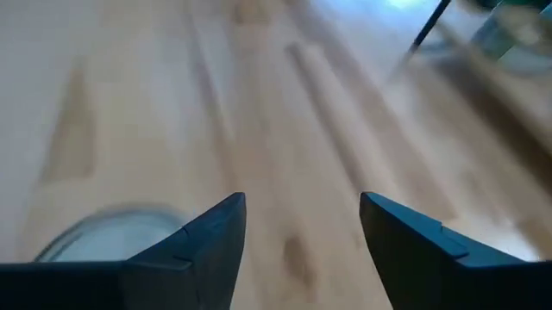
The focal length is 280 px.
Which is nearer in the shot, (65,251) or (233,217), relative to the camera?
(233,217)

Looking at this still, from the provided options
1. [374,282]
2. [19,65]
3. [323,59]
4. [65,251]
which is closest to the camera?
[65,251]

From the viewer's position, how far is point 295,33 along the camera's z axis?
33.3 cm

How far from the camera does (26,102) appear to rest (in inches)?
8.17

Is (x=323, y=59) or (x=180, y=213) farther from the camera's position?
(x=323, y=59)

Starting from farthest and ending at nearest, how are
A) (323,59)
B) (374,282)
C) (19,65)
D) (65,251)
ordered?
(323,59), (19,65), (374,282), (65,251)

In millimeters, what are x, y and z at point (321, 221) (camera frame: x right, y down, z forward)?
(31, 49, 208)

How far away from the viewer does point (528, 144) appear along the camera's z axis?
314mm

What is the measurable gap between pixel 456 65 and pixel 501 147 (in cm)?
13.3

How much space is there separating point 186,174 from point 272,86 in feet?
0.403

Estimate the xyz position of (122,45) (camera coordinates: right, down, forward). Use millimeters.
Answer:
(-147, -104, 261)

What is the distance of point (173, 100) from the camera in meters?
0.239

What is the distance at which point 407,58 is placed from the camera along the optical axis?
35.7 centimetres

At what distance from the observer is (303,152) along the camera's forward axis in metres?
0.239

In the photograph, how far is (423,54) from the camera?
14.58 inches

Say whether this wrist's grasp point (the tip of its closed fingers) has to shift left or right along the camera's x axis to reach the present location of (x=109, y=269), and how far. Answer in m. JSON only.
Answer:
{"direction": "left", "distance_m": 0.032}

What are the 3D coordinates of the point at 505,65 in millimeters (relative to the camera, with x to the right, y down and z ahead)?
(244, -98, 300)

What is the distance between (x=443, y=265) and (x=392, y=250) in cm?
2.2

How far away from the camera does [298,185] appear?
221mm

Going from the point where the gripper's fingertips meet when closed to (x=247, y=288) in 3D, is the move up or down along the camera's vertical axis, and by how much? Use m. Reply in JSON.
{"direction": "down", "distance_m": 0.064}

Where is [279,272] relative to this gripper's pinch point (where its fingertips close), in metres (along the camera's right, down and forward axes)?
(-0.010, 0.058, 0.073)

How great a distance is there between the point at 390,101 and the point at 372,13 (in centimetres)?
17.9

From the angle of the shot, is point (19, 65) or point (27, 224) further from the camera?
point (19, 65)

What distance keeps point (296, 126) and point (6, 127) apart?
0.702 feet

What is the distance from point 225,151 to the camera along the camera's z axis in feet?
0.731

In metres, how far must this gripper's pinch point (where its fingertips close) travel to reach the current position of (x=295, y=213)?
0.101

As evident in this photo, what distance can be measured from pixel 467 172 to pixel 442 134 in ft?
0.150
